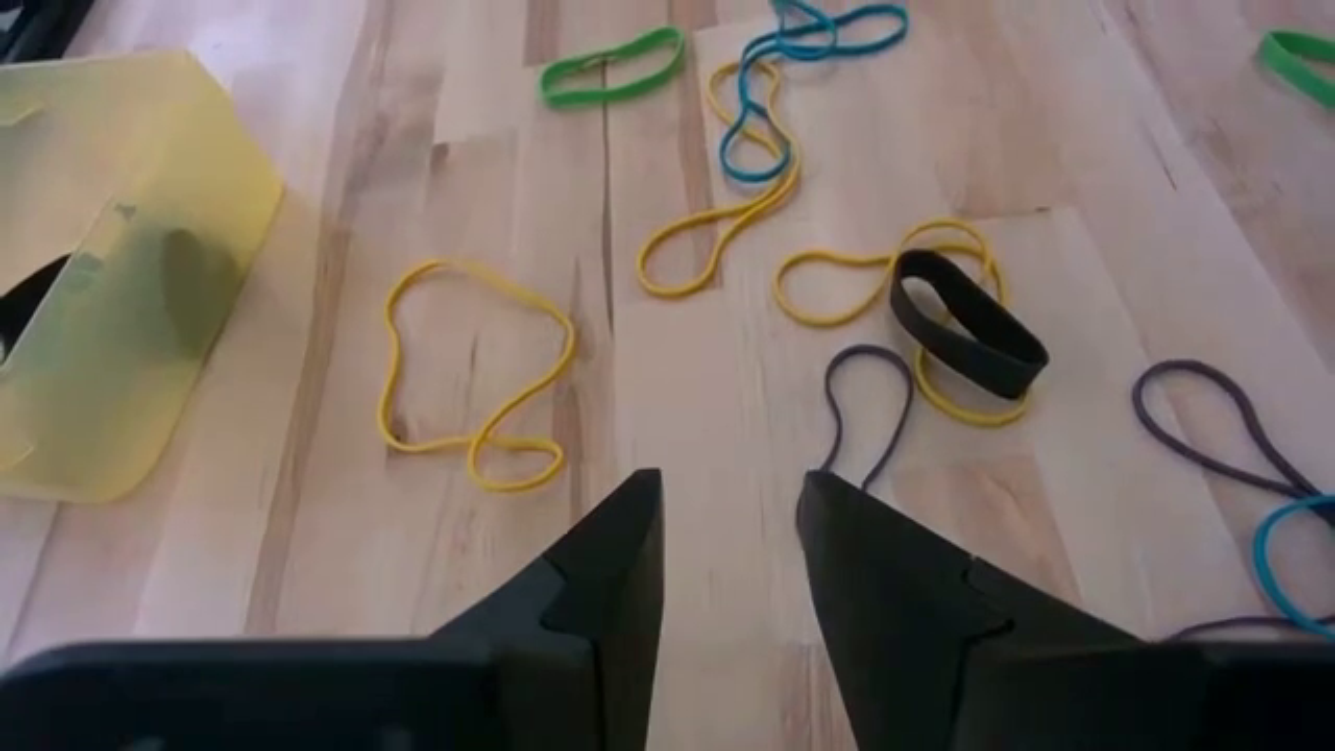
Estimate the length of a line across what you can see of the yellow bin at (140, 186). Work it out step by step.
Physical size ≈ 17.8 cm
Edges: (140, 55), (140, 478)
Apparent size = 478 - 55 = 423 px
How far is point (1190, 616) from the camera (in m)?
0.18
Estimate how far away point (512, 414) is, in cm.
24.6
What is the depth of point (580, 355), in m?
0.25
